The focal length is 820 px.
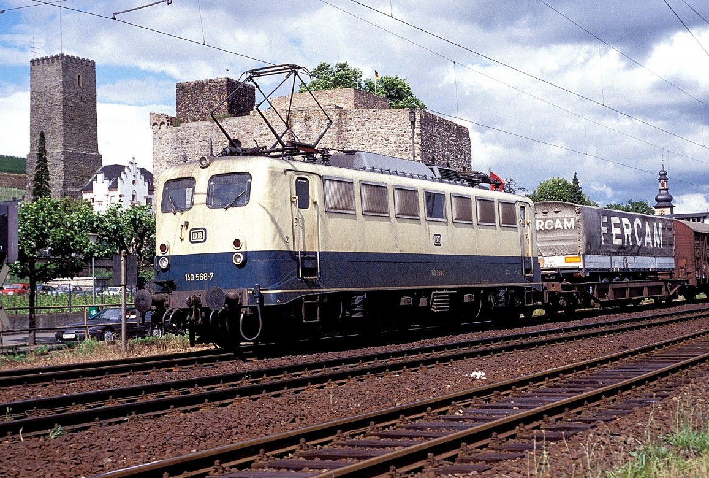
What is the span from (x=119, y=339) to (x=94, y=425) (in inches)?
643

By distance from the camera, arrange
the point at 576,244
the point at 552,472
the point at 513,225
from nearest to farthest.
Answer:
the point at 552,472
the point at 513,225
the point at 576,244

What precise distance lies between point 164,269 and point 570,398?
8.20 m

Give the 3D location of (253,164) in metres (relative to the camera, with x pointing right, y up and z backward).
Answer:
(-1.72, 1.27, -13.98)

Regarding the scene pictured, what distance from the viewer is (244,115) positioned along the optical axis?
60109mm

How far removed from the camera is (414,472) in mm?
6518

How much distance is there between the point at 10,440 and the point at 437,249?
36.7 ft

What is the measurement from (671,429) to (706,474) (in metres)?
1.86

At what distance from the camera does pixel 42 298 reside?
42.8 m

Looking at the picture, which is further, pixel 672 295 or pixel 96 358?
pixel 672 295

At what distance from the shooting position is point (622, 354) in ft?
45.0

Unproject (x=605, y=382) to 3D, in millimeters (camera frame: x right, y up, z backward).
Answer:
(3331, -1901, -10921)

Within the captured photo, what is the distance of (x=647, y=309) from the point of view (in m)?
29.5

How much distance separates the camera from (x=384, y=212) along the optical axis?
16.2 metres

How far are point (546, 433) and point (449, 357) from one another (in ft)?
19.7

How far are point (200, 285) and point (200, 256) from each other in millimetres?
495

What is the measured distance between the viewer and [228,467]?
662cm

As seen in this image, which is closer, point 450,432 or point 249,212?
point 450,432

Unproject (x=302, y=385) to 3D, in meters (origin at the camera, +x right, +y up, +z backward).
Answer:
(-0.70, -1.97, -11.08)

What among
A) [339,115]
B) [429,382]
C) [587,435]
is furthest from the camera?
[339,115]

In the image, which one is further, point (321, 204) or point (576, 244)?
point (576, 244)

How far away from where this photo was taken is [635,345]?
52.0ft

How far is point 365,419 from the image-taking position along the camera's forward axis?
8.11m
